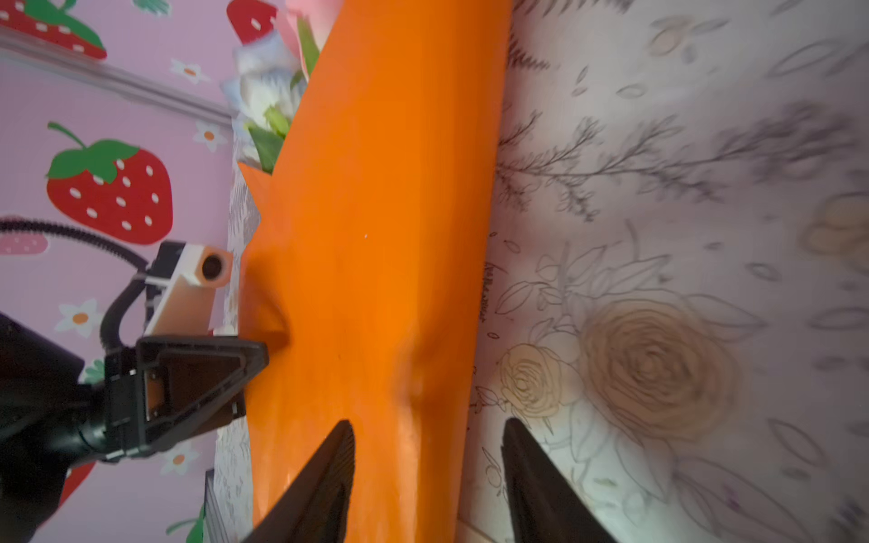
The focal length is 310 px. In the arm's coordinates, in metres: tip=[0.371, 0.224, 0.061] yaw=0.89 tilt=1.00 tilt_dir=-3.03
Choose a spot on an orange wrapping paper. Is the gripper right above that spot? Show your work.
Orange wrapping paper: pixel (363, 259)
Spot straight below the gripper: (509, 408)
Offset right in the picture ≈ -0.055 m
Offset up in the picture ≈ 0.061 m
Picture right, in the arm's axes = (cos(yaw), sin(yaw)) = (cos(0.89), sin(0.89)) = (0.629, 0.777)
Picture up, in the arm's axes = (-sin(yaw), cos(yaw)) = (-0.777, 0.629)
Move = offset right * picture right + offset up * picture up = -0.055 * (0.629, 0.777) + 0.061 * (-0.777, 0.629) = (-0.082, -0.004) m
Goal = tip + move = (0.371, 0.224) + (-0.082, -0.004) = (0.289, 0.220) m
Length of the move = sqrt((-0.082)^2 + (-0.004)^2) = 0.082 m
Lined up (within 0.02 m)? 0.082 >= 0.02, so no
